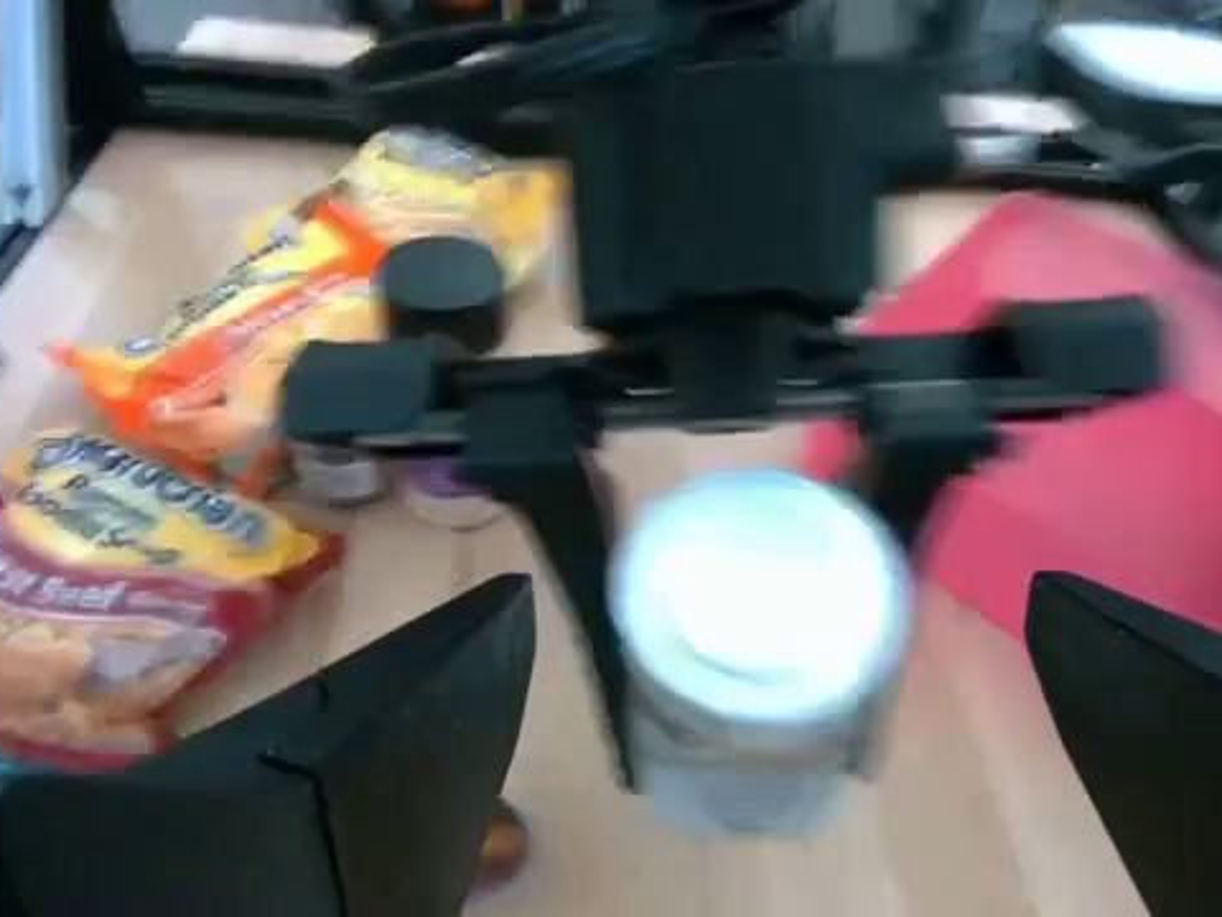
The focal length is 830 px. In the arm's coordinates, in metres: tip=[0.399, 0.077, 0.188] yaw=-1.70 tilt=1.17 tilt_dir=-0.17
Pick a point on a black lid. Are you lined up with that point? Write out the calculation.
Black lid: at (444, 278)
Spot straight below the gripper: (753, 697)
Offset right in the picture ≈ -0.091 m
Offset up in the picture ≈ 0.175 m
Picture right, in the arm's axes = (cos(yaw), sin(yaw)) = (cos(-1.70), sin(-1.70)) = (-0.129, -0.992)
Picture up, in the arm's axes = (-sin(yaw), cos(yaw)) = (0.992, -0.129)
Move = offset right · picture right + offset up · picture up = -0.091 · (-0.129, -0.992) + 0.175 · (0.992, -0.129) = (0.185, 0.068) m
New position = tip + move = (0.399, 0.077) + (0.185, 0.068) = (0.584, 0.145) m
Distance to move = √(0.185² + 0.068²) = 0.197 m
Lined up (within 0.02 m)? 0.197 ≥ 0.02, so no
